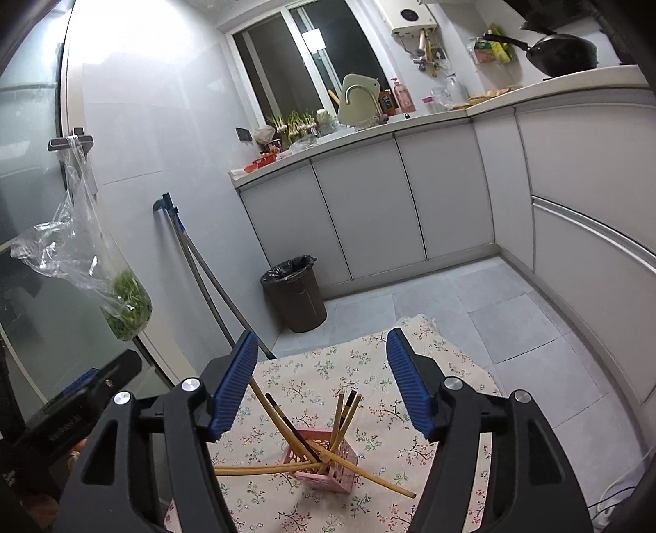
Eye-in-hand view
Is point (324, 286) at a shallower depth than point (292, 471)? No.
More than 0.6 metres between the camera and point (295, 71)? Yes.
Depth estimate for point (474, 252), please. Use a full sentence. In camera coordinates, point (474, 252) has a depth of 1.168 metres.
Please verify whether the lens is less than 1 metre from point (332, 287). No.
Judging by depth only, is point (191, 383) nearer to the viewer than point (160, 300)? Yes.
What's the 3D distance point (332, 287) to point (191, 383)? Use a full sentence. Between point (332, 287) and point (191, 383), the distance is 1.298 metres.
